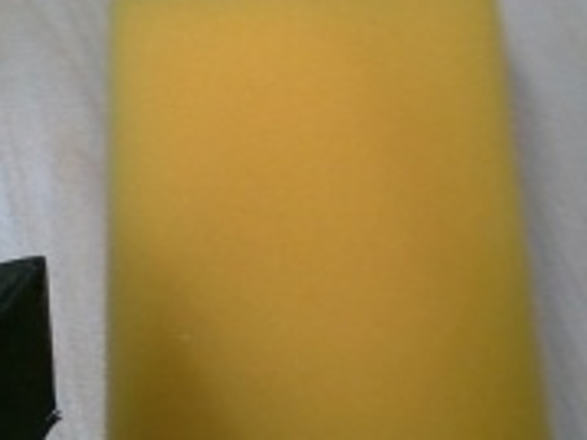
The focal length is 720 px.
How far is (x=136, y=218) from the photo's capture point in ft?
0.40

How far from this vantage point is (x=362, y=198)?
121 millimetres

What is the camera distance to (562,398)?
14.0 centimetres

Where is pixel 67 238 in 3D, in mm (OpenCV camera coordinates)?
(-49, 4, 150)

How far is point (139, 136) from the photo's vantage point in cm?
12.6

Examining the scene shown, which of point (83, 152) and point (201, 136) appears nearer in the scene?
point (201, 136)

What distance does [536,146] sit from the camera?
0.497 feet

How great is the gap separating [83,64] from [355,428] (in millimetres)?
101

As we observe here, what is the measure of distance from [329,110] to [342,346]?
0.133 ft

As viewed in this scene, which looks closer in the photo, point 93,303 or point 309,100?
point 309,100

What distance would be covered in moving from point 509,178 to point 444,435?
0.04 meters

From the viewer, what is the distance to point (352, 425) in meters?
0.11

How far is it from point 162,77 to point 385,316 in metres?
0.06

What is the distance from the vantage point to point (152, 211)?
0.401 feet

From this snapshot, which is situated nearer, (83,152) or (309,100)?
(309,100)

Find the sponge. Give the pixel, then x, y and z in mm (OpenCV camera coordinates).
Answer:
(326,293), at (5, 12, 117)

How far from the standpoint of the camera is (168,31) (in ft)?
0.43

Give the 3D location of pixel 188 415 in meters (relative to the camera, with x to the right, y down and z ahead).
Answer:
(-0.017, 0.032, 0.114)
